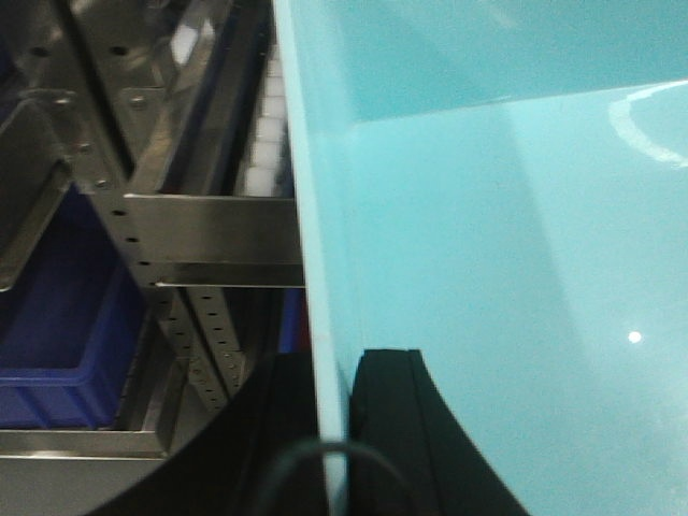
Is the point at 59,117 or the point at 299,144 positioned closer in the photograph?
the point at 299,144

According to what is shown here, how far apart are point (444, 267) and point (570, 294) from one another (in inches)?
1.88

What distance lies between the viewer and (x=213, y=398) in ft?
3.076

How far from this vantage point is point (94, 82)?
0.438 m

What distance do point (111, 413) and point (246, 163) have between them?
0.579 meters

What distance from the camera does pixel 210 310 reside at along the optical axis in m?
0.711

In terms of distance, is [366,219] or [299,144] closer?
[299,144]

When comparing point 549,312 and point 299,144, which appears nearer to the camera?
point 299,144

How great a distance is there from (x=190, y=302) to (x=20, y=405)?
1.124 feet

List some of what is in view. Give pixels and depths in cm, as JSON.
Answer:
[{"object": "pale cyan blue bin", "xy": [505, 269], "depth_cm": 20.8}]

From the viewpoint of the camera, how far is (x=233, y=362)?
0.832 metres

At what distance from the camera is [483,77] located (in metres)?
0.226

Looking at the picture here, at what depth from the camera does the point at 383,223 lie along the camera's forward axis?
0.218m

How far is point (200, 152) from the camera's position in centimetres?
43.9

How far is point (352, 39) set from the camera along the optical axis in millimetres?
208

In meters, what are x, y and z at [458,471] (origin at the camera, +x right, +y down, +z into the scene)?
(0.017, 0.032, 0.071)

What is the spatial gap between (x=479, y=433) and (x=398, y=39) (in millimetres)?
151

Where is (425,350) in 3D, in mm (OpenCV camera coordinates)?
(36, 45, 201)
